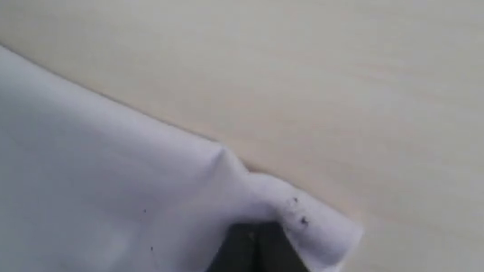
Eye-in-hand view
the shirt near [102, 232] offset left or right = left: 4.5 cm
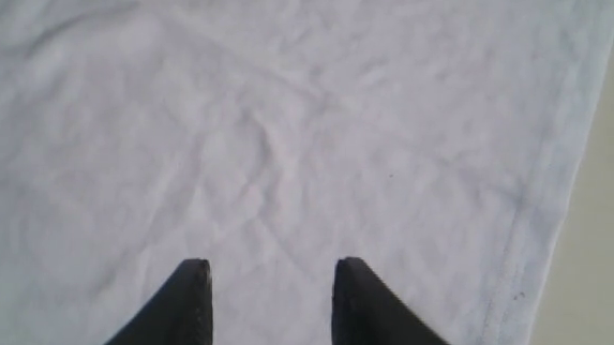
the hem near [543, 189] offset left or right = right: 13.8 cm
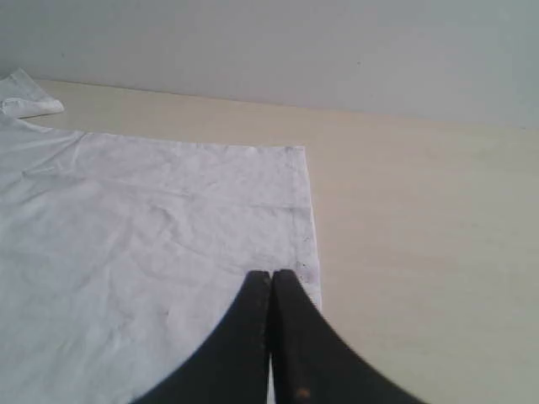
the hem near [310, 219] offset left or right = right: 4.8 cm
